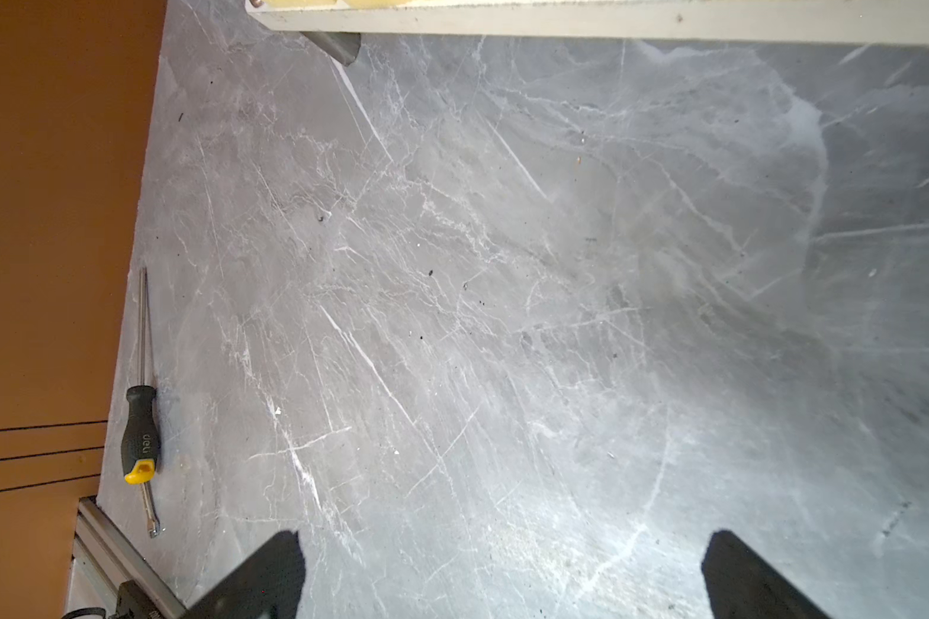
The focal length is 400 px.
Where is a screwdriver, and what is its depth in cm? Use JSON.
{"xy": [140, 447], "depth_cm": 41.9}
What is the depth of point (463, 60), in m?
0.247
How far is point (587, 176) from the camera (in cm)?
19.7
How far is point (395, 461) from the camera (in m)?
0.249
